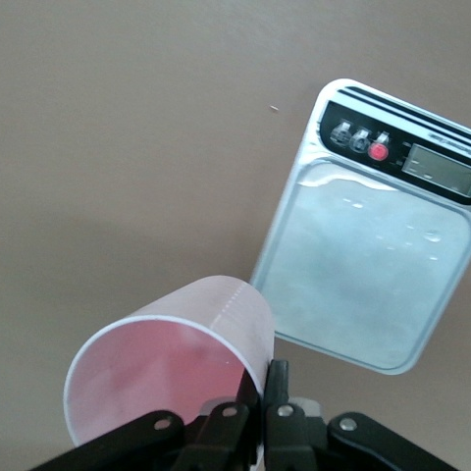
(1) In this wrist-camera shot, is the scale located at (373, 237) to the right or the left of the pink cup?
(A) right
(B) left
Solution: A
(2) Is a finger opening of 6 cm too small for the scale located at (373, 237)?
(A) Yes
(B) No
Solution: A
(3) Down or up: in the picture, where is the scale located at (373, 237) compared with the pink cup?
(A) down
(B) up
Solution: B
